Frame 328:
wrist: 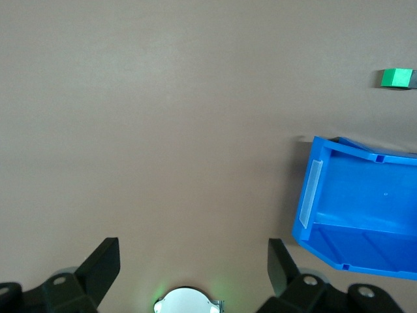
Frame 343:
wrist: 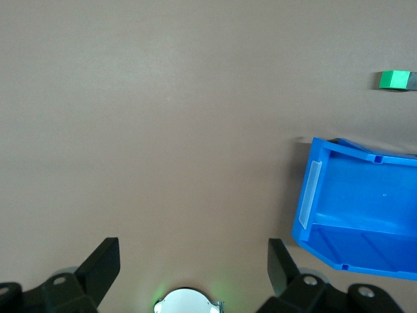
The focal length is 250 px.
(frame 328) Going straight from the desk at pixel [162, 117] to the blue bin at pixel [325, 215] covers 46.3 centimetres.
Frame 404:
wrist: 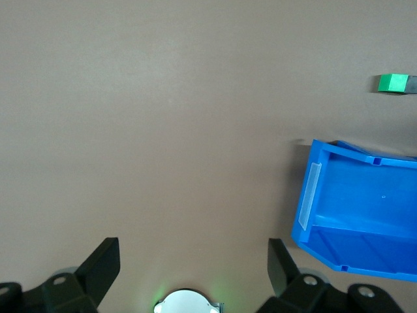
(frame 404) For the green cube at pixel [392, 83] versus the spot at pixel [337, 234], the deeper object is the spot at pixel [337, 234].
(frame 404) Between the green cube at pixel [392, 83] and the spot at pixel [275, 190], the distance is 33.4 centimetres.
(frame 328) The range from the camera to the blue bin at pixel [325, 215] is 62.3 centimetres.
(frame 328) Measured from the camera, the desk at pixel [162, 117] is 59.0 centimetres away.
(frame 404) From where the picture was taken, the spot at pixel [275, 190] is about 62.2 centimetres away.
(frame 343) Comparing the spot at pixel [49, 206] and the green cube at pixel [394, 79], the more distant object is the spot at pixel [49, 206].
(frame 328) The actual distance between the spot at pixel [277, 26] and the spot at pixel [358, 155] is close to 30.4 centimetres.
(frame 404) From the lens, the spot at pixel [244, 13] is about 53.1 centimetres away.
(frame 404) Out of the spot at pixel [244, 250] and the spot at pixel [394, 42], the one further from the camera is the spot at pixel [244, 250].
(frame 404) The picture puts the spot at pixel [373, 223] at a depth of 62.4 centimetres.
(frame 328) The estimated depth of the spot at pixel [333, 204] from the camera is 61.4 centimetres.
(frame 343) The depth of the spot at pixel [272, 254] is 14.0 centimetres.
